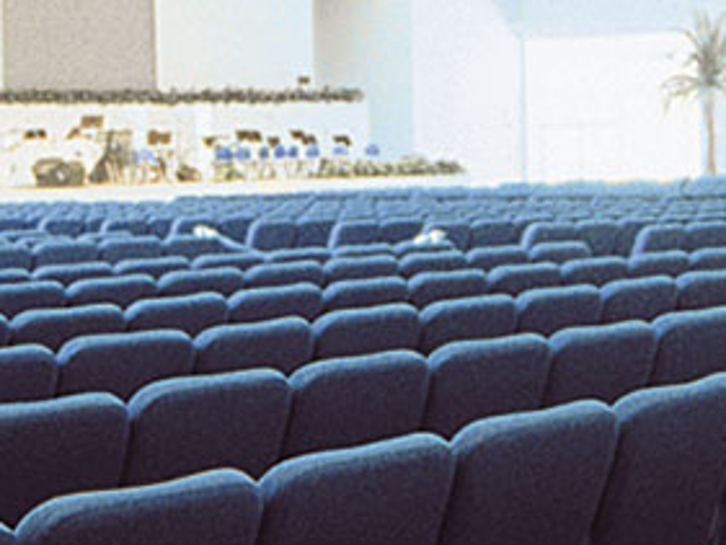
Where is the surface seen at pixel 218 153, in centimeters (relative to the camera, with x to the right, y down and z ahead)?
(-245, -202, 2776)

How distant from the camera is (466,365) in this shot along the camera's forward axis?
176 inches

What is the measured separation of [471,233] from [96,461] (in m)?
8.04

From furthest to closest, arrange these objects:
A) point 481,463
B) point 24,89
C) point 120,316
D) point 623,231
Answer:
point 24,89 > point 623,231 > point 120,316 > point 481,463

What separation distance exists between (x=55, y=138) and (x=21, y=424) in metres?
24.1

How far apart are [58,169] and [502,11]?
10671mm

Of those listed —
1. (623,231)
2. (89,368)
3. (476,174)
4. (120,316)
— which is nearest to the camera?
(89,368)

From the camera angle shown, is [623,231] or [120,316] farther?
[623,231]

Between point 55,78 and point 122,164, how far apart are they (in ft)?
8.18

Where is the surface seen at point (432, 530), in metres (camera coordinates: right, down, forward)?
(0.13, 0.47, 3.02)

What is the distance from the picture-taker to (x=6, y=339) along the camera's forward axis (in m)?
5.17

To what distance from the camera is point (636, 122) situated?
3094 cm

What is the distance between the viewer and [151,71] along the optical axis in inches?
1162

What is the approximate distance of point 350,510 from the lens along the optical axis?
278 centimetres

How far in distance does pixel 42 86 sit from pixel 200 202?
1147 centimetres

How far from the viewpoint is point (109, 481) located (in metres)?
3.53

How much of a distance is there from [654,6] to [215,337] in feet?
86.4

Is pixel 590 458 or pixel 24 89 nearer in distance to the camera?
pixel 590 458

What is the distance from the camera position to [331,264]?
7709mm

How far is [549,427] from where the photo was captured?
126 inches

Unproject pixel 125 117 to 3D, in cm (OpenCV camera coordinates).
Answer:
(-411, -270, 2826)

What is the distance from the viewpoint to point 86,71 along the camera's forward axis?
93.8ft

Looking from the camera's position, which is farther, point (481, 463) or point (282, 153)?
point (282, 153)
